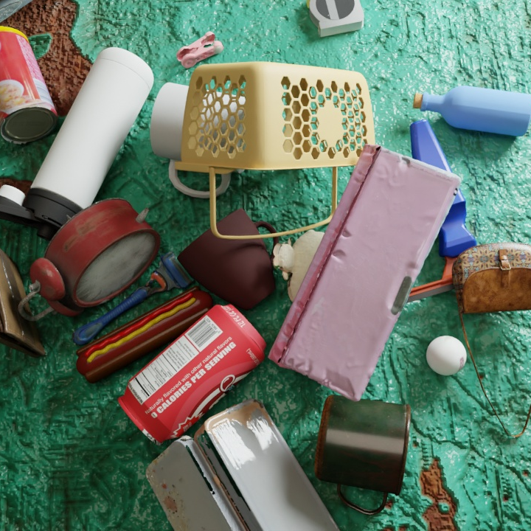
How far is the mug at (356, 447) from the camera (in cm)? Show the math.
Opposite edges: (379, 400), (363, 513)
Real size ≈ 11.0 cm
Size in the image = √((379 − 363)² + (513 − 400)²) = 114 px
Focal length ≈ 680 px
Distance from the camera = focal length × real size ÷ size in the image = 680 × 11.0 ÷ 114 = 65.6 cm
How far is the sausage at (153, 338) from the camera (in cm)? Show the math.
Opposite edges: (78, 371), (212, 297)
Real size ≈ 15.9 cm
Size in the image = √((212 − 78)² + (371 − 297)²) = 153 px
Distance from the camera = focal length × real size ÷ size in the image = 680 × 15.9 ÷ 153 = 70.7 cm
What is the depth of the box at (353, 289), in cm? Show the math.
Opposite edges: (414, 159), (314, 379)
Real size ≈ 23.1 cm
Size in the image = √((414 − 314)² + (379 − 159)²) = 242 px
Distance from the camera = focal length × real size ÷ size in the image = 680 × 23.1 ÷ 242 = 64.9 cm
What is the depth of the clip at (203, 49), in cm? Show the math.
Opposite edges: (181, 64), (220, 41)
Real size ≈ 5.5 cm
Size in the image = √((220 − 181)² + (64 − 41)²) = 45 px
Distance from the camera = focal length × real size ÷ size in the image = 680 × 5.5 ÷ 45 = 83.1 cm
